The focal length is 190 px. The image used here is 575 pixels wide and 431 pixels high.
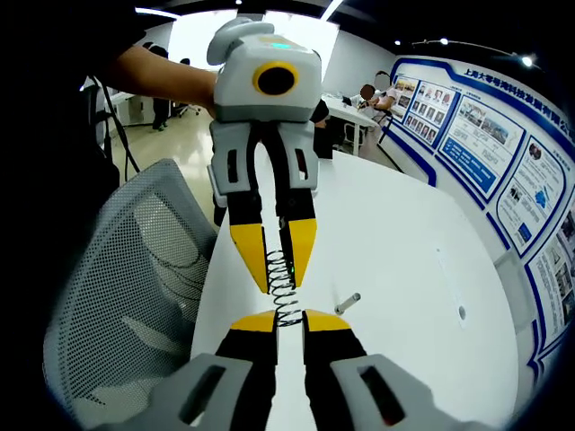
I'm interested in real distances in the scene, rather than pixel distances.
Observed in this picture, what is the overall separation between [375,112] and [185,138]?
8.561 ft

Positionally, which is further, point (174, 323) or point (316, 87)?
point (174, 323)

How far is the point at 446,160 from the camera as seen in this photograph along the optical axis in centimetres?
185.9

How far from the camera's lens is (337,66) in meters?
3.155

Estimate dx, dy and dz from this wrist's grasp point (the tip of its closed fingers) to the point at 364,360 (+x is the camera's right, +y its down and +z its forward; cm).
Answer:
(2.2, -1.2, -7.5)

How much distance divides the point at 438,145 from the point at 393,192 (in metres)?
2.501

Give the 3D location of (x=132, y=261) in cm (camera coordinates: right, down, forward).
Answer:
(-20.0, 5.0, 17.3)

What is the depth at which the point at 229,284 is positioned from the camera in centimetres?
26.4

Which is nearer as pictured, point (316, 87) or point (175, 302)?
point (316, 87)

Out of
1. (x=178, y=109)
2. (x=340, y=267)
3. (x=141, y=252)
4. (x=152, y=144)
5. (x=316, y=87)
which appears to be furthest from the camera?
(x=178, y=109)

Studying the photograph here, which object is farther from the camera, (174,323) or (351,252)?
(351,252)

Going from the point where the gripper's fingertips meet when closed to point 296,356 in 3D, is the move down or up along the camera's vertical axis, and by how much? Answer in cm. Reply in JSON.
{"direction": "down", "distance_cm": 12.0}

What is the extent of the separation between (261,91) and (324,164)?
1.785 feet

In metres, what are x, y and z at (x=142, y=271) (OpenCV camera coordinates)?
(-0.197, 0.065, 0.188)

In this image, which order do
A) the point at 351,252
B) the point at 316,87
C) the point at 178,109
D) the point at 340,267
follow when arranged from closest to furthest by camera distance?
the point at 316,87 → the point at 340,267 → the point at 351,252 → the point at 178,109

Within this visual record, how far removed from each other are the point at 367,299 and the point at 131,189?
0.393 m

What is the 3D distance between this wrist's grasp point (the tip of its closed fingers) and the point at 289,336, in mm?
142

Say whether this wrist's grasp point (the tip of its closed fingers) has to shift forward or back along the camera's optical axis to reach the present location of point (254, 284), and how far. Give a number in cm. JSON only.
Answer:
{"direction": "forward", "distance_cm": 14.9}

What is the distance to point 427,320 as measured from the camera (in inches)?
10.93

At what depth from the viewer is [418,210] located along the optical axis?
576 millimetres

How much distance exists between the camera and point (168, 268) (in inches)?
9.15

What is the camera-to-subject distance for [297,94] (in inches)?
4.25

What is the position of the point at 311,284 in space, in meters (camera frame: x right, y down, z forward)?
(0.033, 0.101, 0.297)

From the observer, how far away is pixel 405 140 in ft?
9.182

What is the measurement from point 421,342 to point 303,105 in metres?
0.414

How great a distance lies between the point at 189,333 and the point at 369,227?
44.6 centimetres

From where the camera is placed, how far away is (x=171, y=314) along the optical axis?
22.2cm
